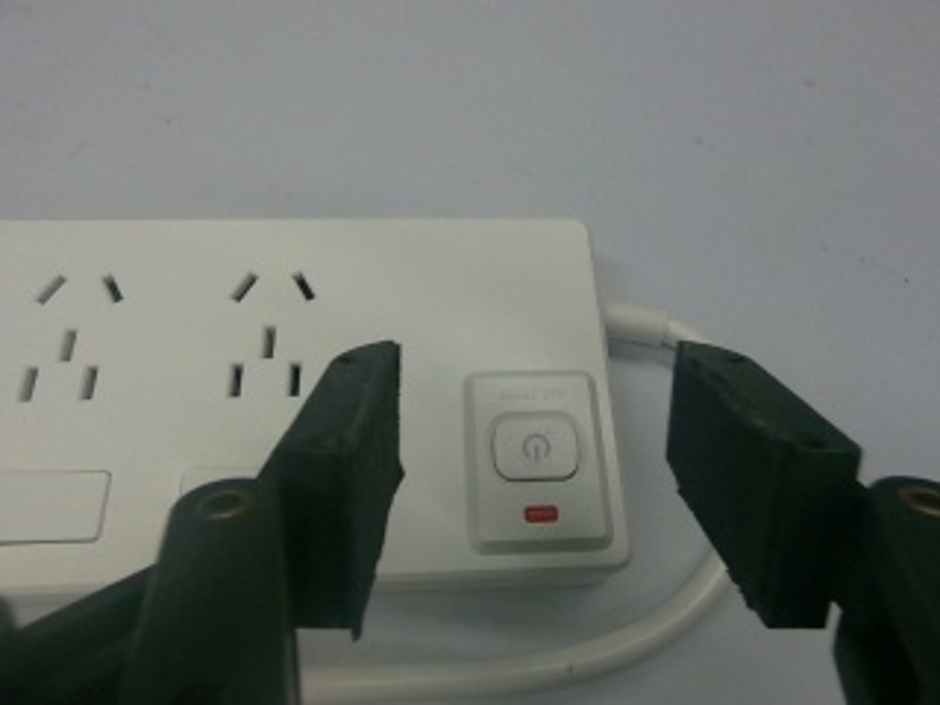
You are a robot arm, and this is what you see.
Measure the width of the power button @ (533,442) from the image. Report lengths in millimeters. 18 mm
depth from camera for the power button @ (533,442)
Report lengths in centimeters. 14 cm
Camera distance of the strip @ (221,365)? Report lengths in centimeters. 14 cm
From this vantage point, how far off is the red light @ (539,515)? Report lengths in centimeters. 13 cm
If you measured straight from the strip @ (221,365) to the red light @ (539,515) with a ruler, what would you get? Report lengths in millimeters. 77 mm
